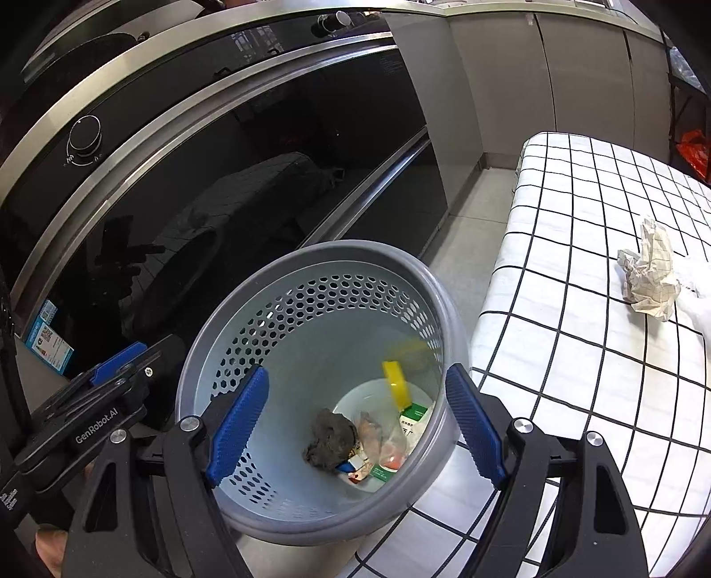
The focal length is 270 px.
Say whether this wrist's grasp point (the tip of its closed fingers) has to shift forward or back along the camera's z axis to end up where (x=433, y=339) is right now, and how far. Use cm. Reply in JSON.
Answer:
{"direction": "forward", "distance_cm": 9.9}

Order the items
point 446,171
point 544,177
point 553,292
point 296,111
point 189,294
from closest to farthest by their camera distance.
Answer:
1. point 553,292
2. point 544,177
3. point 189,294
4. point 296,111
5. point 446,171

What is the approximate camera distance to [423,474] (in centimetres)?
12.0

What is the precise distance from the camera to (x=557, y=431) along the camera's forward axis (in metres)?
0.11

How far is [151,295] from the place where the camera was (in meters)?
0.27

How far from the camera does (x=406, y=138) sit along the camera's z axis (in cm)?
56.5

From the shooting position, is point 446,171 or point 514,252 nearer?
point 514,252

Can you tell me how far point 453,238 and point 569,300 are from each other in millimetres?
750

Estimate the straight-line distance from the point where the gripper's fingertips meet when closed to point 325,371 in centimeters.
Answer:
27.6

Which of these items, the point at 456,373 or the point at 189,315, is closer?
the point at 456,373

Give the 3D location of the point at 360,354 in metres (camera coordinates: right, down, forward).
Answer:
(0.005, 0.072, 0.383)

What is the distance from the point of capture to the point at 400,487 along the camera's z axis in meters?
0.12

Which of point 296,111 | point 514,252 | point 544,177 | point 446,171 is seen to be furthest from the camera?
point 446,171

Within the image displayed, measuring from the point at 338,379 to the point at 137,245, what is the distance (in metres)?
0.35

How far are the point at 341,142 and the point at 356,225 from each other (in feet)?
0.55

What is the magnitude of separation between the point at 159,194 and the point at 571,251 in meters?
0.43

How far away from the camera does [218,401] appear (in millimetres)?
85

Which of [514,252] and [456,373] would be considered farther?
[514,252]

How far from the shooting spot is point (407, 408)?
0.37 metres

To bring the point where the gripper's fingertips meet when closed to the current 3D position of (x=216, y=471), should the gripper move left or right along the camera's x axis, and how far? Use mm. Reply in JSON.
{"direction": "left", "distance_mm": 41}

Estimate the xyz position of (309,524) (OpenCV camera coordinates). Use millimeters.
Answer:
(-27, 124, 114)

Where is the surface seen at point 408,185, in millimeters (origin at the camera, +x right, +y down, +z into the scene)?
(125, -289, 620)

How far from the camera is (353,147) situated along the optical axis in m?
0.45

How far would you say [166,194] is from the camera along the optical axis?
0.25 metres

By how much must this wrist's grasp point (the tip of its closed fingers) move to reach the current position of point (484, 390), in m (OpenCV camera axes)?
(0.077, 0.017, 0.020)

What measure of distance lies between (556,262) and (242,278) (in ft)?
1.25

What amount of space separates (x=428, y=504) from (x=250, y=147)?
1.388ft
